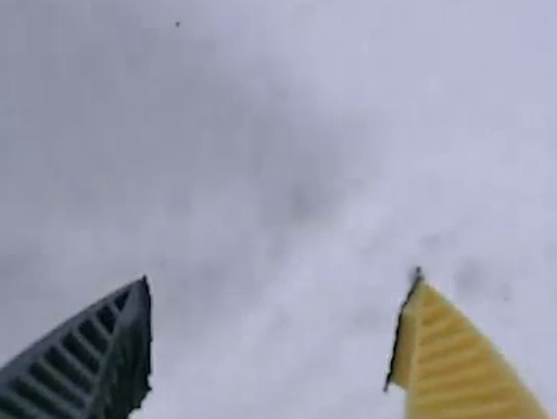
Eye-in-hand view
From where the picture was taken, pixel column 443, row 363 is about 4.4 inches away.
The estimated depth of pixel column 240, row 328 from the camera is 5.7 inches.
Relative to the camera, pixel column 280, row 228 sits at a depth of 5.7 inches.
